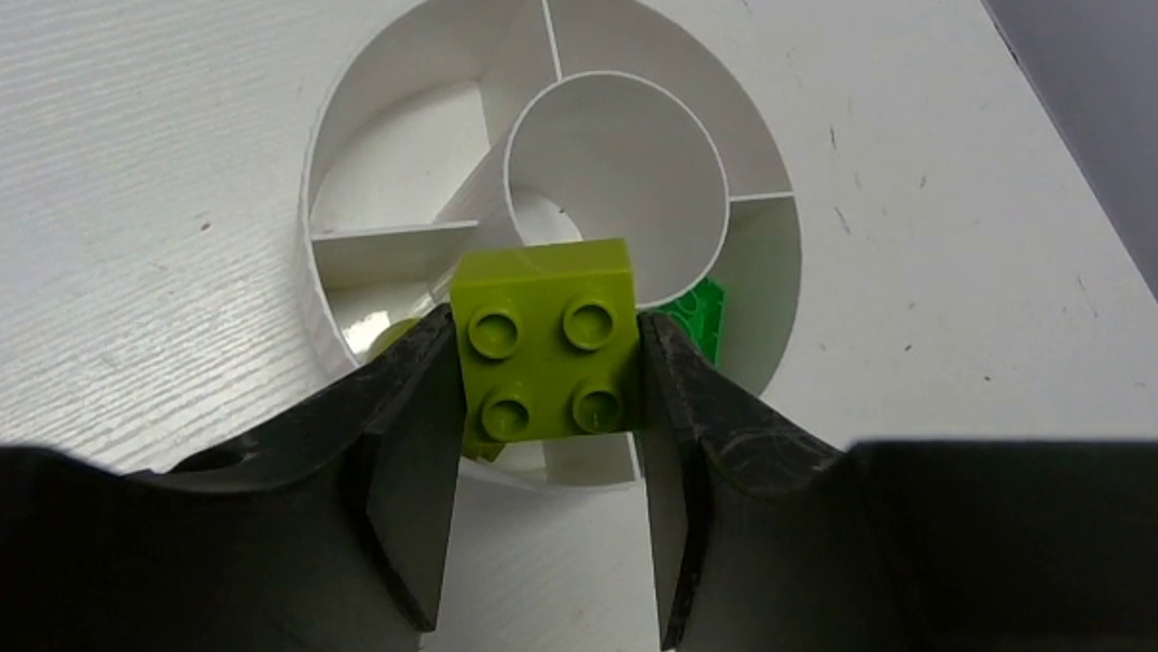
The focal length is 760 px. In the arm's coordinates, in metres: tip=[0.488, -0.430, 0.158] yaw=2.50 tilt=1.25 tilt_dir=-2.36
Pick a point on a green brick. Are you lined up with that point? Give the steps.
Green brick: pixel (547, 326)
Where the gripper would land if lowered straight down: (554, 327)
Offset right in the picture ~ -0.006 m
Offset up in the picture ~ -0.003 m
Picture right, in the arm's axes = (cos(yaw), sin(yaw)) = (cos(2.50), sin(2.50)) = (-0.801, 0.598)
Picture up, in the arm's axes = (-sin(yaw), cos(yaw)) = (-0.598, -0.801)
Move = offset right * picture right + offset up * picture up = -0.006 * (-0.801, 0.598) + (-0.003) * (-0.598, -0.801) = (0.007, -0.001) m
Target = tip + move = (0.488, -0.430) + (0.007, -0.001) = (0.495, -0.431) m
Distance to move = sqrt(0.007**2 + (-0.001)**2) = 0.007 m
Lined up (within 0.02 m)? 0.007 < 0.02, so yes
